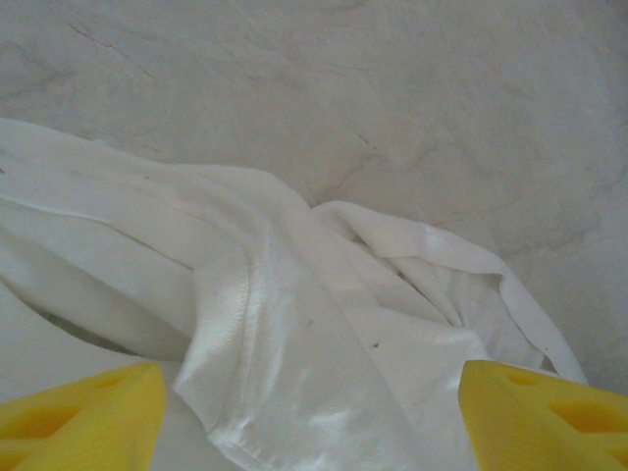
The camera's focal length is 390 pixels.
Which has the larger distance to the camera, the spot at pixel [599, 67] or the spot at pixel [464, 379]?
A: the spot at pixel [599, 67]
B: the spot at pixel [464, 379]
A: the spot at pixel [599, 67]
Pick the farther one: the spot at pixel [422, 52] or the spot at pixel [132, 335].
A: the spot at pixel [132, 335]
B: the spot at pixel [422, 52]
B: the spot at pixel [422, 52]
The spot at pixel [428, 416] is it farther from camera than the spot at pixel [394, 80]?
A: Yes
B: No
B: No
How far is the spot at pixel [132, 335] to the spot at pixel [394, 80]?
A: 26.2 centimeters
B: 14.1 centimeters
A: 26.2 centimeters
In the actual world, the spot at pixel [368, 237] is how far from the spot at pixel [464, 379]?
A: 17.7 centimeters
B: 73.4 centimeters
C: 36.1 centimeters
A: 17.7 centimeters
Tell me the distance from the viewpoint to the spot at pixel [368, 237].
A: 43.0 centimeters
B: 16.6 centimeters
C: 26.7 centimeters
C: 26.7 centimeters
